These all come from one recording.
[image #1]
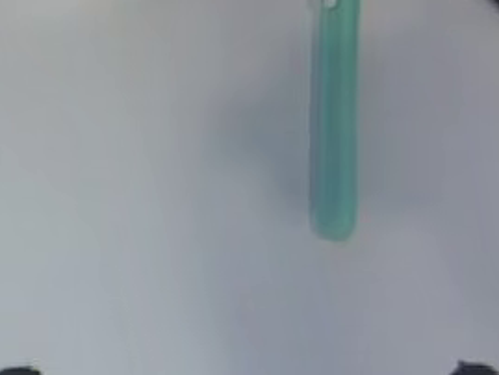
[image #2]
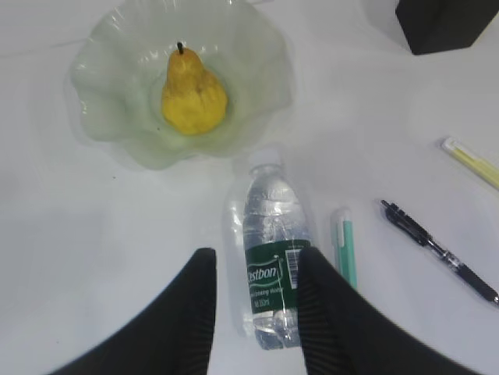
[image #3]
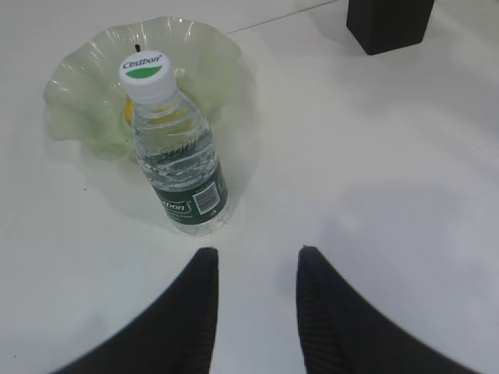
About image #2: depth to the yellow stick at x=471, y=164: 40.6 centimetres
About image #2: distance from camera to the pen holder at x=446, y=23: 41.2 centimetres
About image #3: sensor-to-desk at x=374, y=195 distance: 36.1 centimetres
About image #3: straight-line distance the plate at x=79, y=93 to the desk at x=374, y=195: 34.0 centimetres
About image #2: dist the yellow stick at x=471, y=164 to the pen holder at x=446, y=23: 15.1 centimetres
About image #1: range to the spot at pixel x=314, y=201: 35.1 centimetres
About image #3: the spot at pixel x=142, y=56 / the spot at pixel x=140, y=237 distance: 18.6 centimetres
